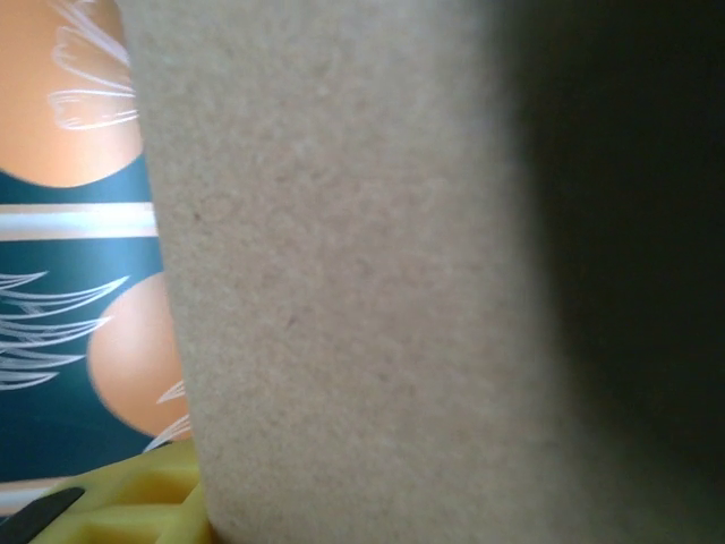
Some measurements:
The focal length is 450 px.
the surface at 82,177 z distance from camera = 51 centimeters
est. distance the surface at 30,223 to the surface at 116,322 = 14 centimeters
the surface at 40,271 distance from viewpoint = 50 centimeters
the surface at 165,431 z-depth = 56 centimeters
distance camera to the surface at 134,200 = 53 centimeters
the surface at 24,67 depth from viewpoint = 49 centimeters
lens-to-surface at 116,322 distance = 53 centimeters
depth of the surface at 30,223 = 49 centimeters
